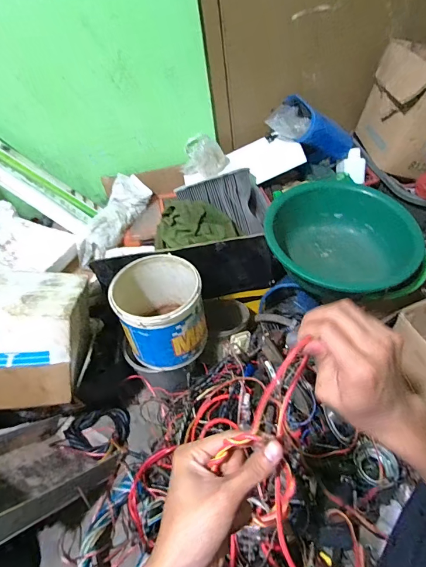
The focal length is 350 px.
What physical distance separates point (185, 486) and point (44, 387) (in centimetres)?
48.2

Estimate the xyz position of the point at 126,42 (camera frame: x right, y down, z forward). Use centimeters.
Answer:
(-19.6, -56.7, 82.1)

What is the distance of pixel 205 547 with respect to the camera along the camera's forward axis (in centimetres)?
26.8

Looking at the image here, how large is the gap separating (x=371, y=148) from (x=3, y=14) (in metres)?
0.936

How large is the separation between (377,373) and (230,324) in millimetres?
689

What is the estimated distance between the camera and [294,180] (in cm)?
98.1

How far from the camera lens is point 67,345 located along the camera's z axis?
675 millimetres

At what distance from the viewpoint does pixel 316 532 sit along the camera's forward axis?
66.4cm

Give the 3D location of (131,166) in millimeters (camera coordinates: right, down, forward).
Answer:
(-231, -349, 1047)

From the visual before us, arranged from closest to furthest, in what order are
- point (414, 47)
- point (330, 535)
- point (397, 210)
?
point (330, 535) < point (397, 210) < point (414, 47)

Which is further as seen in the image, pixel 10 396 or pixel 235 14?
pixel 235 14

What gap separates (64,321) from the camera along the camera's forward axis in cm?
65.2

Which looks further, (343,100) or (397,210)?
(343,100)

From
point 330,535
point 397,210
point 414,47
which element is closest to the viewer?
point 330,535

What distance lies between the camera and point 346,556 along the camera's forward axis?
0.662 metres

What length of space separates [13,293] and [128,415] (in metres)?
0.420

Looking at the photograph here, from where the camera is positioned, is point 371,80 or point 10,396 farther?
point 371,80

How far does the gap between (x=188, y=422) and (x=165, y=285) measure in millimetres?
313

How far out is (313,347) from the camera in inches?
11.65

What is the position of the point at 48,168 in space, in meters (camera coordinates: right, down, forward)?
(-0.437, -0.319, 0.993)

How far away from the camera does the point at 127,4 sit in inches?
30.27

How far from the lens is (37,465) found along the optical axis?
79.9 cm

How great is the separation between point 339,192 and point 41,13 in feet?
2.653
